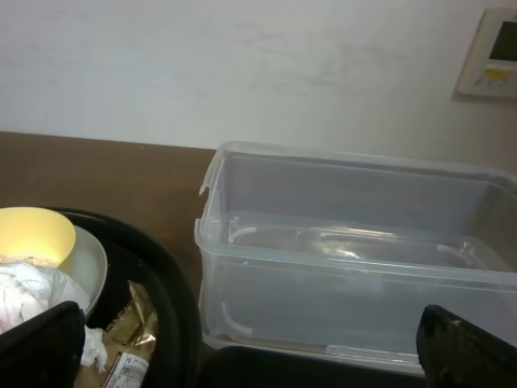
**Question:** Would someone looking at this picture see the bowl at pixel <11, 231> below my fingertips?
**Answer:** No.

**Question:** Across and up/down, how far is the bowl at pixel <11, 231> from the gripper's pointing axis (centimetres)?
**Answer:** Go 22.1 cm left and 9.4 cm down.

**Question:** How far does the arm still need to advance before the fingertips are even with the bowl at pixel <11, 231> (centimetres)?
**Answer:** I'd say 20.4 cm.

